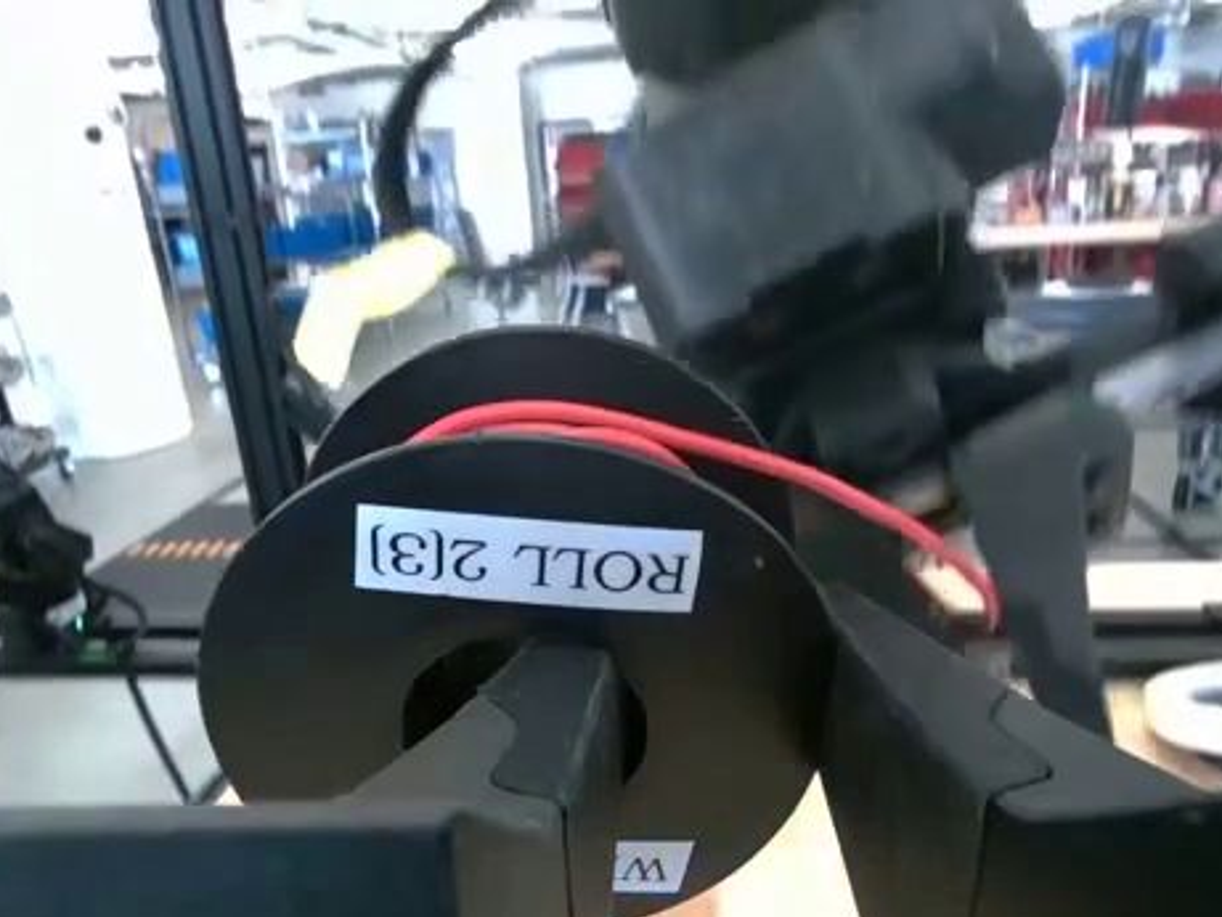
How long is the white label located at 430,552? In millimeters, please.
34mm

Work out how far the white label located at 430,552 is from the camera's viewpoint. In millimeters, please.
84mm

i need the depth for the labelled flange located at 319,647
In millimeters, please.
89mm

